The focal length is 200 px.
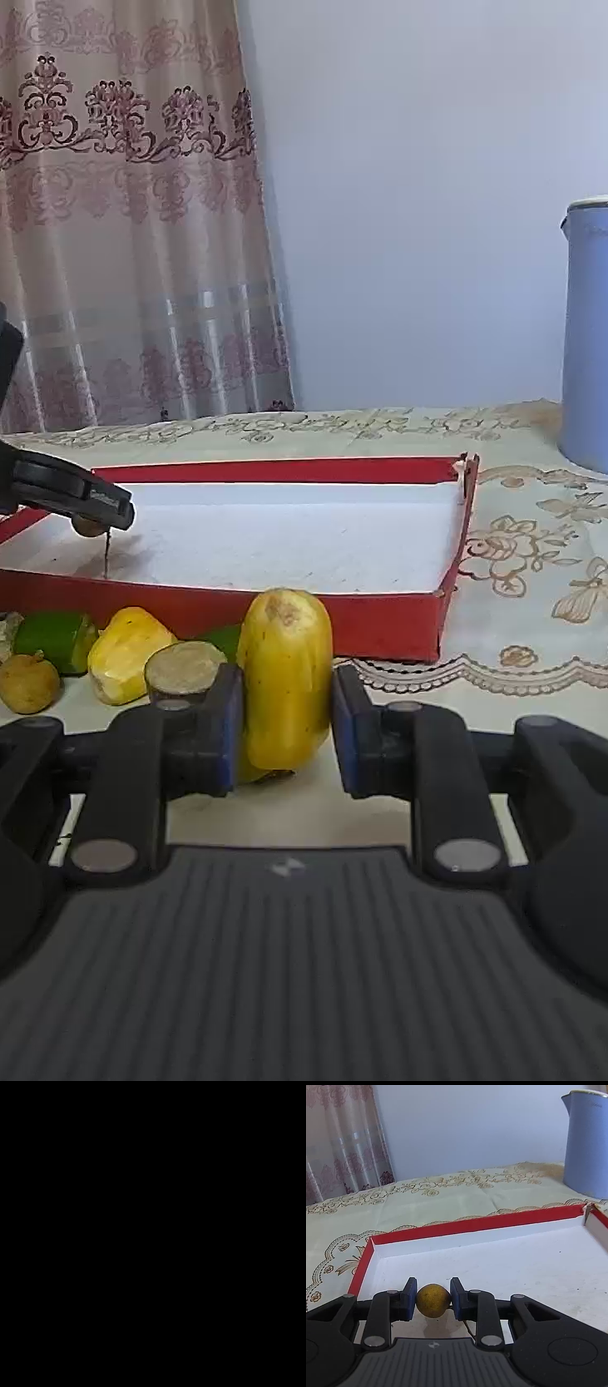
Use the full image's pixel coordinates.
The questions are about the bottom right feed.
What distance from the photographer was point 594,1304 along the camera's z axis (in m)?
0.161

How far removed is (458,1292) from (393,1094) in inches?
47.41

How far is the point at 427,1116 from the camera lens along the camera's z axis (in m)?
0.954

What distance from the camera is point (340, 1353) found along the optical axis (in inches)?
1.84

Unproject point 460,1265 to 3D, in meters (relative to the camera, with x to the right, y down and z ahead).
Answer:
(0.004, 0.034, 0.227)

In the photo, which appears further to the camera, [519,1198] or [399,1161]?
[399,1161]

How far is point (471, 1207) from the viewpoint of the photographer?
0.350 meters

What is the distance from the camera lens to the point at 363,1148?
970mm

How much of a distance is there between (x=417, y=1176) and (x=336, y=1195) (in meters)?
0.522

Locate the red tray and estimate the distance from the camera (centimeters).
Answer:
(493,1224), 25.1 centimeters

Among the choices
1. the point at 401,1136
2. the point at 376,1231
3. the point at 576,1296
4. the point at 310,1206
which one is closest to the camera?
the point at 576,1296

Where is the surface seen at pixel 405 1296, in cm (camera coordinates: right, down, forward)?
(-2.7, 3.3, 10.2)

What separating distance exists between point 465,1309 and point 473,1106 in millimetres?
1058

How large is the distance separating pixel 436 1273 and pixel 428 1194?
9.23 inches

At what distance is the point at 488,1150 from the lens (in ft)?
3.325

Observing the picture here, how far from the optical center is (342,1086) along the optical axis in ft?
2.306

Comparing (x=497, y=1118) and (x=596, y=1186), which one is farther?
(x=497, y=1118)

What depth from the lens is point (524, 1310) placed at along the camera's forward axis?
0.081 meters
